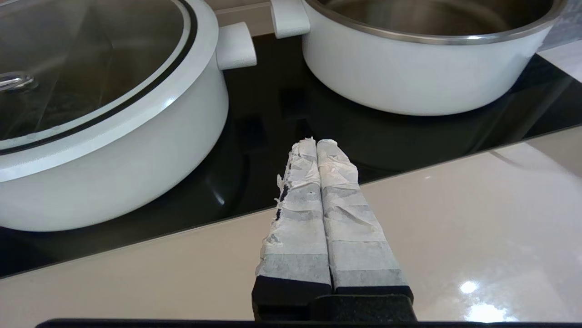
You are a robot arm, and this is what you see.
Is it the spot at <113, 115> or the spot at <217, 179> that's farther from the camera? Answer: the spot at <217, 179>
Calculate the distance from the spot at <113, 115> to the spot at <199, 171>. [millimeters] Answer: around 123 millimeters
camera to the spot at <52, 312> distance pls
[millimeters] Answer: around 253 millimeters
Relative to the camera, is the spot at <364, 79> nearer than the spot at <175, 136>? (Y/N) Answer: N
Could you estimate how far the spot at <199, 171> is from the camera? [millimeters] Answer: around 341 millimeters
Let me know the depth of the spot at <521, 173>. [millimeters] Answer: around 325 millimeters
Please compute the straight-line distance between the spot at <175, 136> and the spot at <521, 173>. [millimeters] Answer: around 367 millimeters
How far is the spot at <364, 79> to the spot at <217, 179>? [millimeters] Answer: around 213 millimeters
